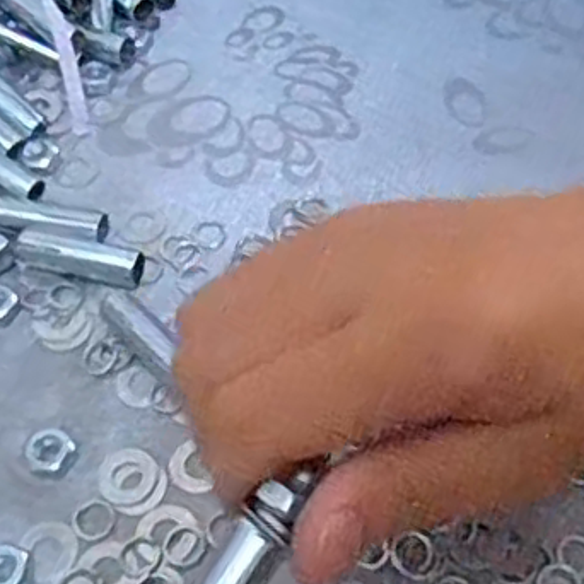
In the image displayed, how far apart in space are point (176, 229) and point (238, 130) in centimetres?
4.9

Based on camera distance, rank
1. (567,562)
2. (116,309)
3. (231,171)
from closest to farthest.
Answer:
(567,562)
(116,309)
(231,171)

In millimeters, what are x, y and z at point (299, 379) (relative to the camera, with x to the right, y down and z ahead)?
(1, 16, 175)

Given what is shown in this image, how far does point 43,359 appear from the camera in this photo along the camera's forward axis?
0.954 ft

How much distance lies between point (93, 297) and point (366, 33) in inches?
6.00

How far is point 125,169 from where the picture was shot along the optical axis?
333 millimetres

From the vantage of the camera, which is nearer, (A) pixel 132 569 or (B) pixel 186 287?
(A) pixel 132 569

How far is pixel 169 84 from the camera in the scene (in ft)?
1.17

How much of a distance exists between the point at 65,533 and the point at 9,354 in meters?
0.06

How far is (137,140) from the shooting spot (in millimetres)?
342

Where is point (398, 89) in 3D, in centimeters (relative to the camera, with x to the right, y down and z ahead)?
(3.9, -7.4, 34.9)

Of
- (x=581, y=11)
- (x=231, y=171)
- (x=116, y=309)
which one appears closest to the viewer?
(x=116, y=309)

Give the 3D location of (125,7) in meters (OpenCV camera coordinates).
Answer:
(-0.064, -0.109, 0.370)

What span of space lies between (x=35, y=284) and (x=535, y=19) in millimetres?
212

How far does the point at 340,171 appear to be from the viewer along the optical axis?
327 mm

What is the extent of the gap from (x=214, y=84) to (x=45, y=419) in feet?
0.47

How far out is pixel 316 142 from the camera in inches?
13.27

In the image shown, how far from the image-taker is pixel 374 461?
17.5 cm

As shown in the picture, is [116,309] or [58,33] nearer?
[116,309]

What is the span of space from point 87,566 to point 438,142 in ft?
0.60

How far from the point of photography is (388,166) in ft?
1.08

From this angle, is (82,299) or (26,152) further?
(26,152)

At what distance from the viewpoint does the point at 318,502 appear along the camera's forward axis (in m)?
0.17
